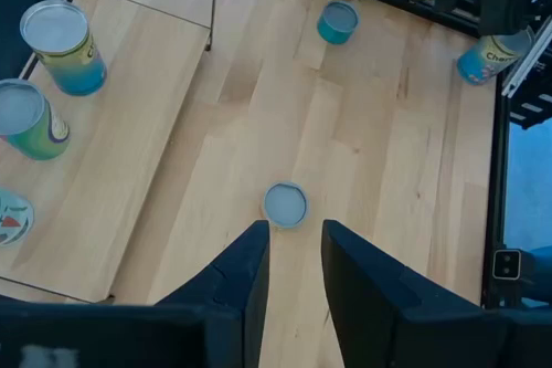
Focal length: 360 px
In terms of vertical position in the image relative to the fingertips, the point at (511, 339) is further down.
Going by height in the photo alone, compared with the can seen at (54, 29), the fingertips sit lower.
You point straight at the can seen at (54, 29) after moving 0.24m to the left and 0.07m up.
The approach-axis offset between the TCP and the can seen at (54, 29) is 0.32m.
